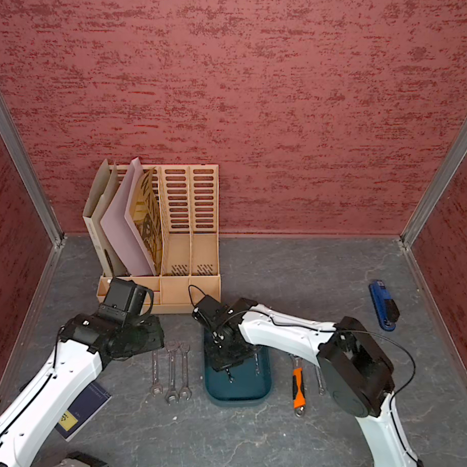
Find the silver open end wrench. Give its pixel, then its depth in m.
(185, 391), 0.897 m
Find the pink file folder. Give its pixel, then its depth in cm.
(125, 240), 95.0 cm
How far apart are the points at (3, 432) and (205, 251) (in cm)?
83.3
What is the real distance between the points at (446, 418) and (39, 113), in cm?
125.0
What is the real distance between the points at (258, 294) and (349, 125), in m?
0.517
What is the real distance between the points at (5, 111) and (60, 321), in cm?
56.0
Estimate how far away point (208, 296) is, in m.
0.797
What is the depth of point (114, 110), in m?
0.931
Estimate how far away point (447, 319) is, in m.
1.074
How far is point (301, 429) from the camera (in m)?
0.846
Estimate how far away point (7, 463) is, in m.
0.404
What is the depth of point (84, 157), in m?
1.038
